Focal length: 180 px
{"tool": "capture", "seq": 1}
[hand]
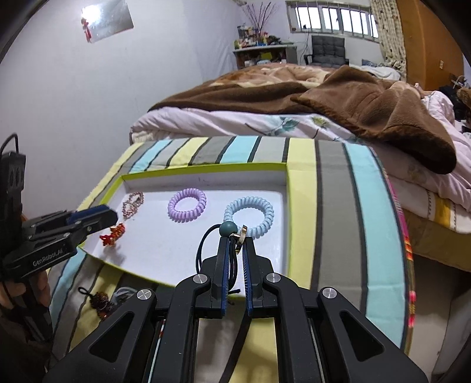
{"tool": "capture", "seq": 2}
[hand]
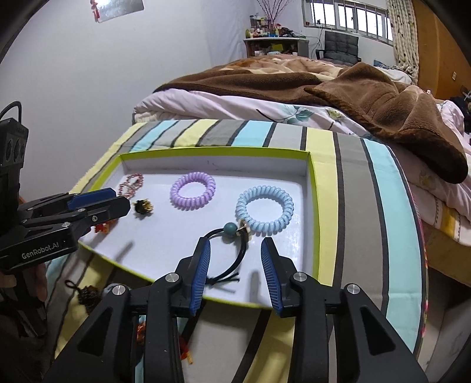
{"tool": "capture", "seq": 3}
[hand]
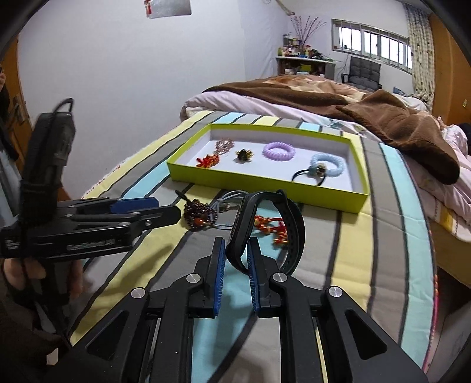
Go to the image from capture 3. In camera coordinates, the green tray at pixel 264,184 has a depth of 213mm.
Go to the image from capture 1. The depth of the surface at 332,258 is 150mm.
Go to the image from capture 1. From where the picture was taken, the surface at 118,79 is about 907mm away.
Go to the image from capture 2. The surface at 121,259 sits 158mm from the camera.
